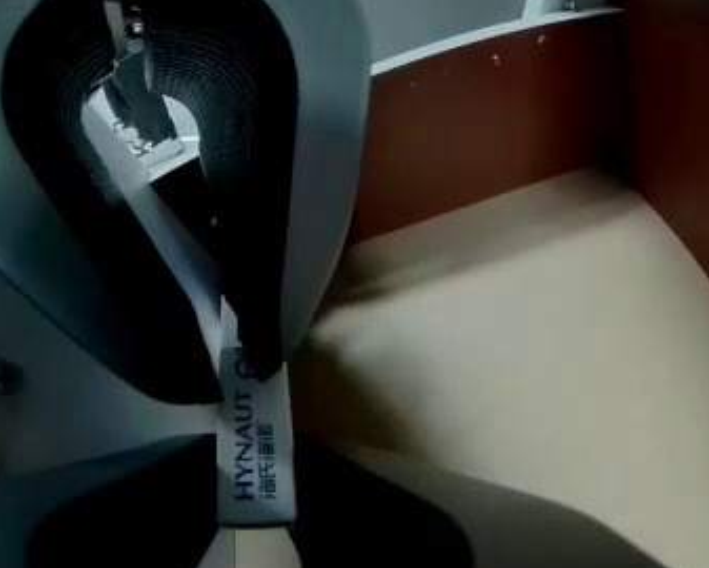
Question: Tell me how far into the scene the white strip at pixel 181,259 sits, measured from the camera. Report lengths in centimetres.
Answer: Somewhere near 16.0 centimetres.

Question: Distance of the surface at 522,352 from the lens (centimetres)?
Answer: The surface at 522,352 sits about 15.7 centimetres away.

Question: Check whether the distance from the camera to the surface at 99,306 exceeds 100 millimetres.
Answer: no

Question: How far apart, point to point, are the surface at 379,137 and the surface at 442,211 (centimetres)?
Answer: ~7.4 centimetres

